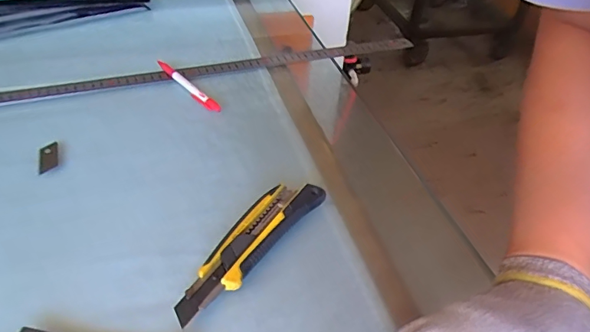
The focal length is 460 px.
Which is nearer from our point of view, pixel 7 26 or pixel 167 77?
pixel 167 77

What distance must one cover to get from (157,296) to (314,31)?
0.75 meters

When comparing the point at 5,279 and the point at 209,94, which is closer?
the point at 5,279

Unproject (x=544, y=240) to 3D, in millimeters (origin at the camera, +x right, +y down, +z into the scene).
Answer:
(177, 52, 323)

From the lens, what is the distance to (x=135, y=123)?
0.50 metres

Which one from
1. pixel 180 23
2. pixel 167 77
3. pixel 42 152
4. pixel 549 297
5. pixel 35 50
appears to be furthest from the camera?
pixel 180 23

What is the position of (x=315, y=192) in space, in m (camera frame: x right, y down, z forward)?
(0.019, 0.024, 0.411)

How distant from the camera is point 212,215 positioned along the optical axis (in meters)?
0.41

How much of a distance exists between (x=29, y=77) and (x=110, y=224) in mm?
439

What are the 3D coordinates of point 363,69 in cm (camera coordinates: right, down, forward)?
(16.8, -23.6, 111.6)

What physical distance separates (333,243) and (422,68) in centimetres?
244.0

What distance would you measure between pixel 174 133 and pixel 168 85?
108 millimetres

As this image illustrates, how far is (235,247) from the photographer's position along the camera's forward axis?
1.159ft

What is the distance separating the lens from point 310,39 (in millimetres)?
981

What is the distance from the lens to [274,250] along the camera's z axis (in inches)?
14.49

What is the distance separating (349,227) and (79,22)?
1.842 feet

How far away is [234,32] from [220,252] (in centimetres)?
59.8

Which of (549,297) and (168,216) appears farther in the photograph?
(168,216)

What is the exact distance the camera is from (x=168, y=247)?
1.259 feet

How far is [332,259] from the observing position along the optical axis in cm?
37.5

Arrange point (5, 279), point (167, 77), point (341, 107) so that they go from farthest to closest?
1. point (341, 107)
2. point (167, 77)
3. point (5, 279)

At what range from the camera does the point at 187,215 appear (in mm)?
411

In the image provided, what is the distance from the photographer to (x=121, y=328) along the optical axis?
0.32 metres
